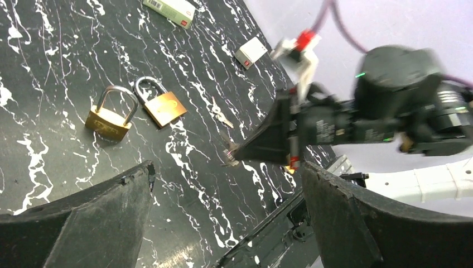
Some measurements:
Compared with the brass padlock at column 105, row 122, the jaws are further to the right in the image.
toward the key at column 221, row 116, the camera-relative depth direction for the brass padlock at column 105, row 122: farther
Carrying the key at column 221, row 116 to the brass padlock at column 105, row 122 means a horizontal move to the left in the frame.
